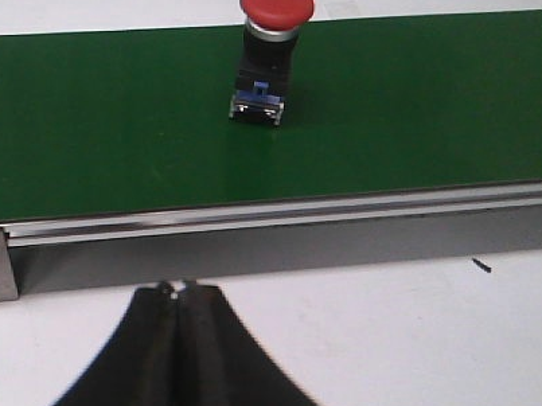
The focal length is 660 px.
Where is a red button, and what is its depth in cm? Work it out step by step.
Position in the image: (277, 6)
Edges: (241, 4), (314, 4)
Apparent size = 314 - 241 = 73 px
Real size: about 3.7 cm
Depth = focal length * real size / apparent size = 660 * 3.7 / 73 = 33.5 cm
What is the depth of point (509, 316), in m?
0.392
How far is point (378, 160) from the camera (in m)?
0.370
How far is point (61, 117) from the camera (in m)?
0.380
